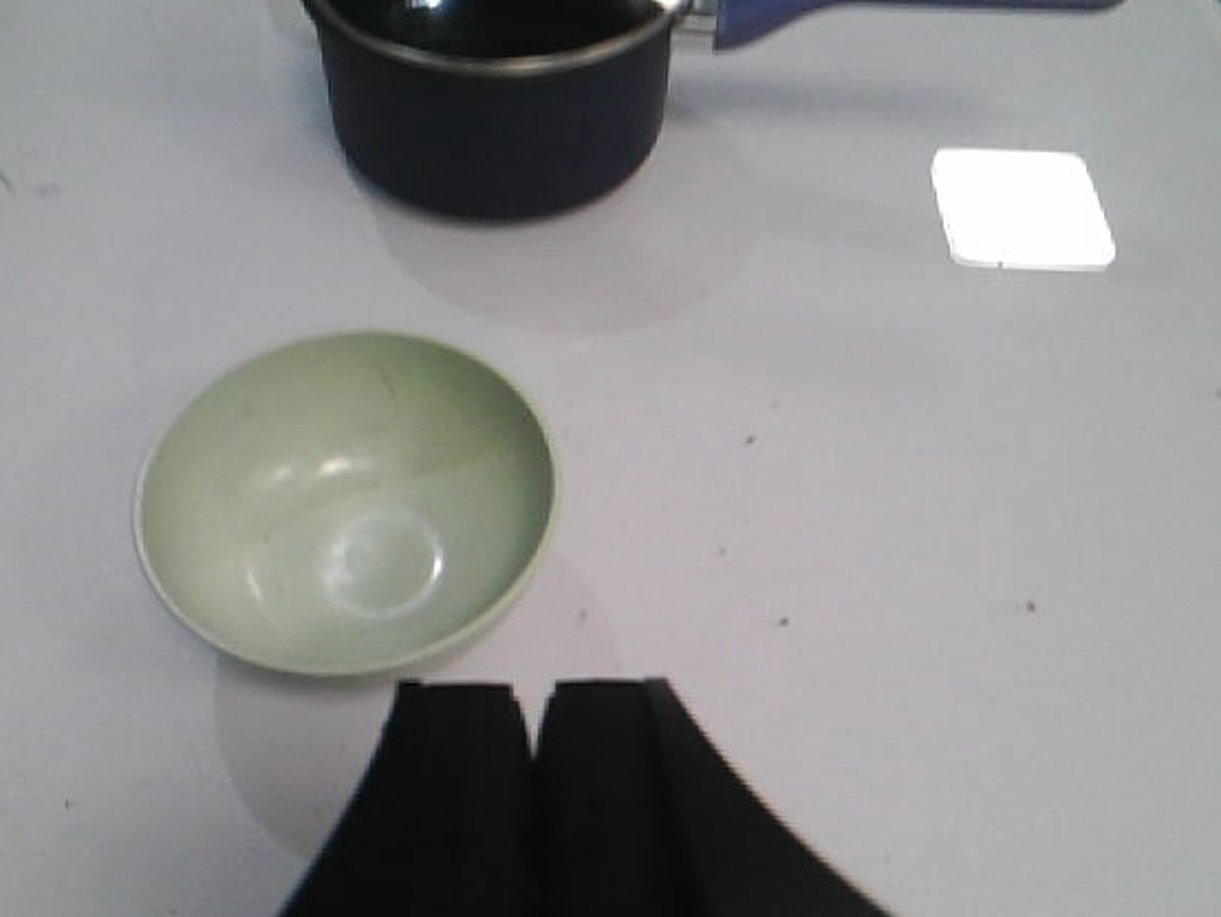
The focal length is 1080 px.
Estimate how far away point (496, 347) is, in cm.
45.6
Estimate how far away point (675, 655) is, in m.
0.38
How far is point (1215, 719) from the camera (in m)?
0.36
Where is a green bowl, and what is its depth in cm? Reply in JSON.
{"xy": [347, 505], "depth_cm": 41.2}
